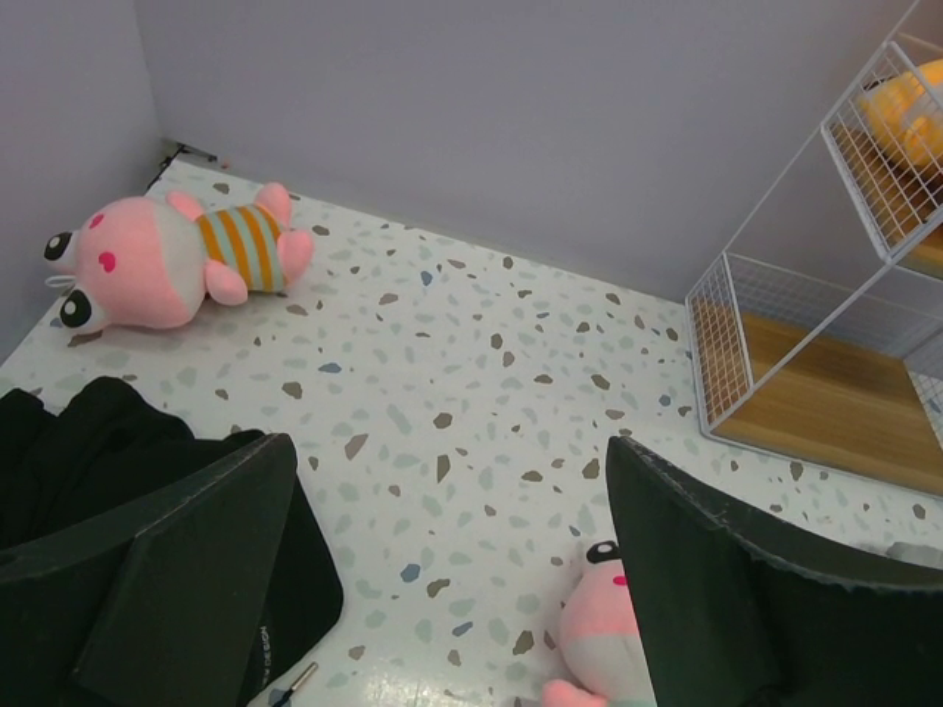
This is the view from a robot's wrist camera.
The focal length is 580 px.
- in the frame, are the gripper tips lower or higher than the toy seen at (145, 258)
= lower
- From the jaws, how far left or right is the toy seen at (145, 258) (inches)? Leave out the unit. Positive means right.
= -9.5
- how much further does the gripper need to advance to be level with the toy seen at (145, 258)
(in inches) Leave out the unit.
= 10.3
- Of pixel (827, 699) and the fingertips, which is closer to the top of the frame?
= the fingertips
